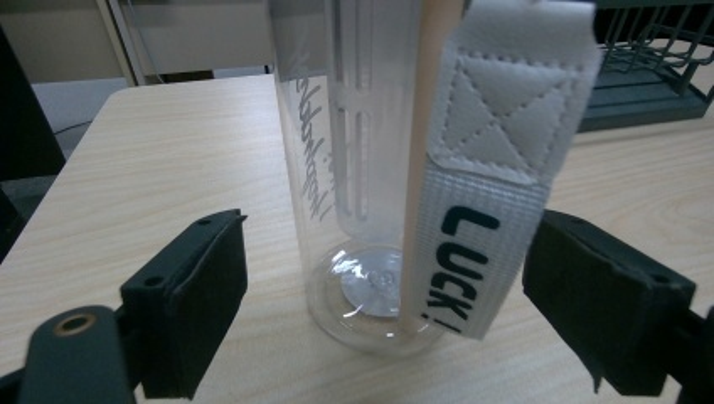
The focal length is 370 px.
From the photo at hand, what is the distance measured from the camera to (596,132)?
12.67 inches

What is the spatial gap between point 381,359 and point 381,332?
0.035ft

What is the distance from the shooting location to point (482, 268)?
0.291ft

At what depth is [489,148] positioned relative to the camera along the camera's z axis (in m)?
0.073

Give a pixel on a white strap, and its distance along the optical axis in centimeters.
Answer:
(495, 152), 7.3 centimeters

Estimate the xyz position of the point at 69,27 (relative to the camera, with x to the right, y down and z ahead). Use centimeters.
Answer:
(-98.1, -59.7, 123.8)

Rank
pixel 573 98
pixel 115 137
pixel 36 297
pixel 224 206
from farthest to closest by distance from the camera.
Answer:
pixel 115 137, pixel 224 206, pixel 36 297, pixel 573 98

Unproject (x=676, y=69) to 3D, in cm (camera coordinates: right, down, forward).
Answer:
(30.8, -12.8, 35.0)

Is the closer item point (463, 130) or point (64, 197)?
point (463, 130)

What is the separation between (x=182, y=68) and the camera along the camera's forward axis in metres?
1.463

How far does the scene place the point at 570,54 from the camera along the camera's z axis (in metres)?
0.061

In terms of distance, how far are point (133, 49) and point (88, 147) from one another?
4.305 feet

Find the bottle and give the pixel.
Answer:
[362,169]

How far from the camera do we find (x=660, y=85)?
0.348 meters

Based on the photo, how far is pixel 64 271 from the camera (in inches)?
7.53

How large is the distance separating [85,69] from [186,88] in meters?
1.279

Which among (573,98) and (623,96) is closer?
(573,98)

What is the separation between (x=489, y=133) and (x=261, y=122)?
0.959 ft

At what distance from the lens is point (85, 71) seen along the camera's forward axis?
1.330m
